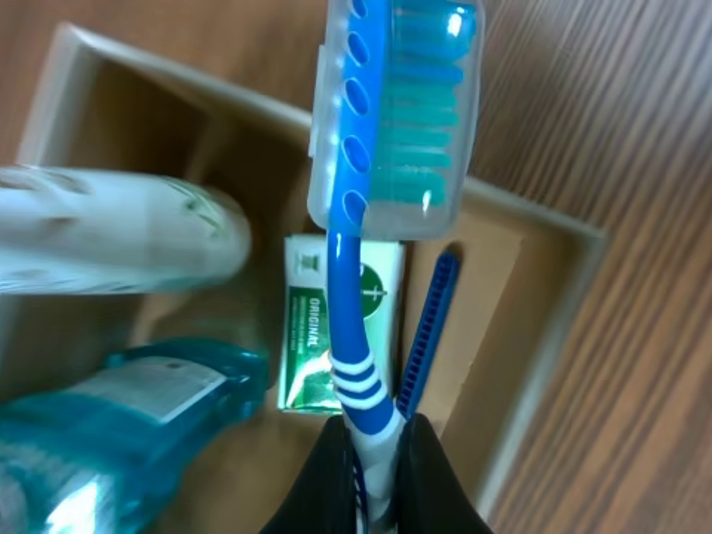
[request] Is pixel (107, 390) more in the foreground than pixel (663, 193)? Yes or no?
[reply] yes
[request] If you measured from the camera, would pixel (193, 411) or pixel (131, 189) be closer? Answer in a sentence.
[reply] Pixel (131, 189) is in front.
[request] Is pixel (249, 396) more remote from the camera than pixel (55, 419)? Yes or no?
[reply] yes
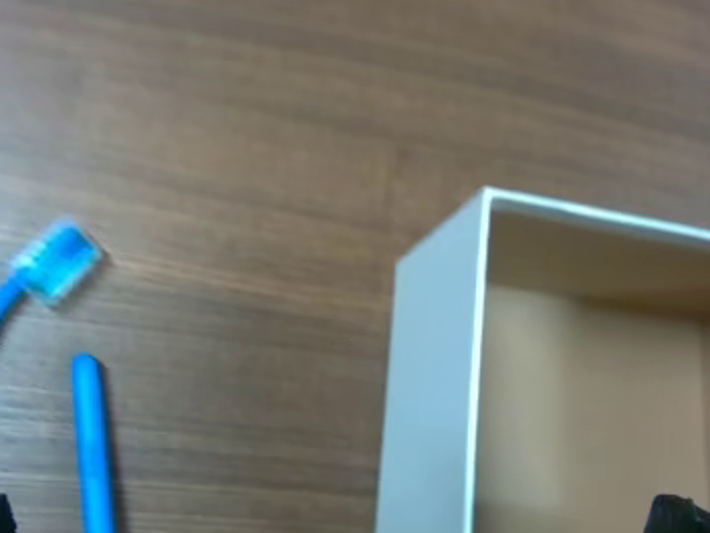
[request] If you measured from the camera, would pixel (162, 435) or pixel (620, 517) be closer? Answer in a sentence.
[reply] Pixel (162, 435) is in front.
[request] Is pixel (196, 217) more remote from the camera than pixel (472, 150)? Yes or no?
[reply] no
